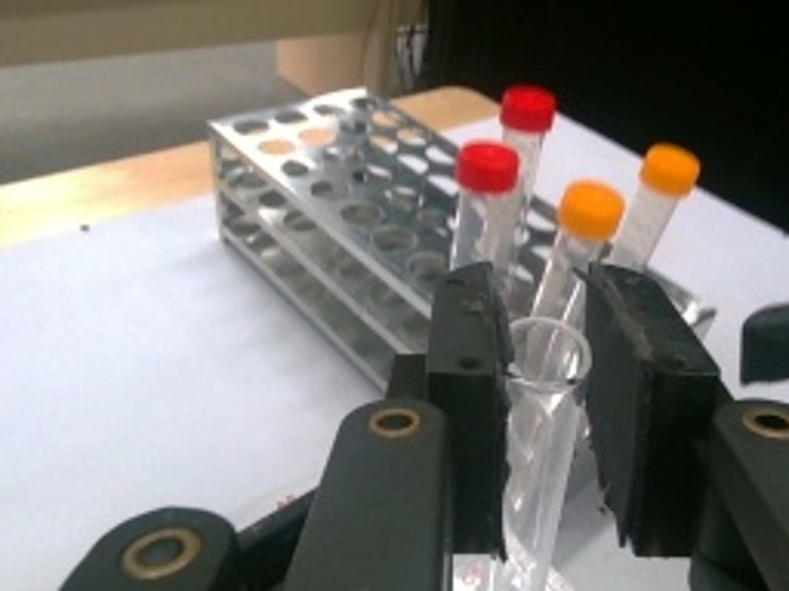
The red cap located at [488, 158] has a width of 0.019 m.
